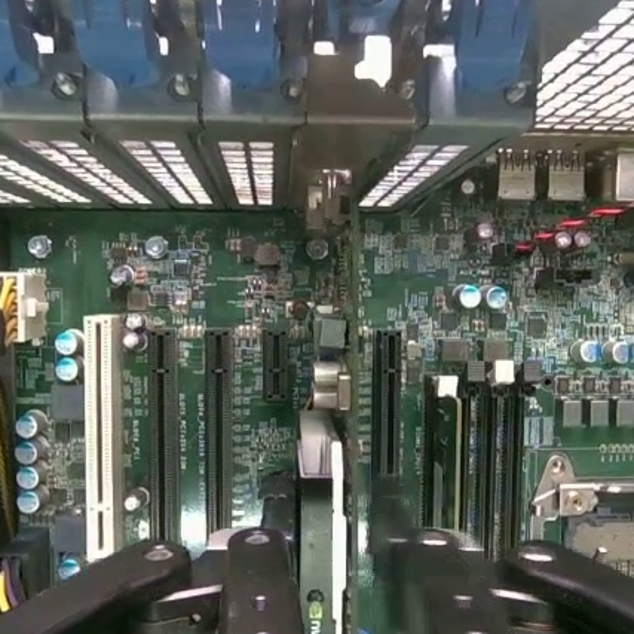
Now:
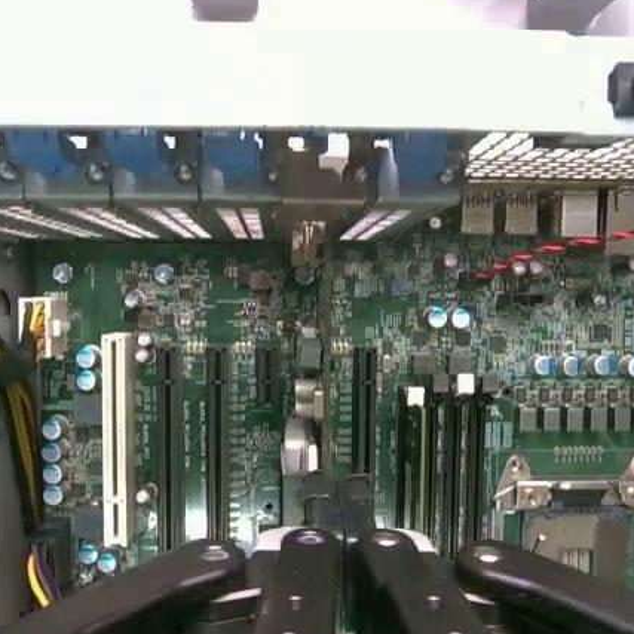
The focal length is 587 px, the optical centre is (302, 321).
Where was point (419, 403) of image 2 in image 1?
[451, 393]
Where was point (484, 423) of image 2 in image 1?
[523, 418]
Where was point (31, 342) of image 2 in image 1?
[0, 322]
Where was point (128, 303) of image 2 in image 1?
[115, 280]
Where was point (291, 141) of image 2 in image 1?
[318, 47]
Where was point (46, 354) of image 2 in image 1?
[19, 337]
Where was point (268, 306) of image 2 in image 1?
[275, 284]
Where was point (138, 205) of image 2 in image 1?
[121, 135]
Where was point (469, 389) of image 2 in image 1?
[509, 378]
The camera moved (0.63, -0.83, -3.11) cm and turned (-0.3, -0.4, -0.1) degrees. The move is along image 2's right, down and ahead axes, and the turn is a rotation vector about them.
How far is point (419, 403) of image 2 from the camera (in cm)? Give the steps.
Match in image 1: (451, 393)
Lens distortion: small
Without the rotation = (451, 393) rotated by (0.3, 0.4, 0.1) degrees = (455, 390)
Parallax in x = 455 − 419 = 36 px
Pixels from centre = 455 − 302 = 153 px
Depth = (focal length × move right − pixels from centre × move ahead) / parallax = (587 × 0.63 − 153 × (-3.11)) / 36 = (369.81 − (-475.83)) / 36 = 845.64 / 36 = 23.5 cm
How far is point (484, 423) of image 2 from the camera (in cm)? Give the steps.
Match in image 1: (523, 418)
Lens distortion: small
Without the rotation = (523, 418) rotated by (0.3, 0.4, 0.1) degrees = (527, 415)
Parallax in x = 527 − 484 = 43 px
Pixels from centre = 527 − 302 = 225 px
Depth = (focal length × move right − pixels from centre × move ahead) / parallax = (587 × 0.63 − 225 × (-3.11)) / 43 = (369.81 − (-699.75)) / 43 = 1069.56 / 43 = 24.9 cm
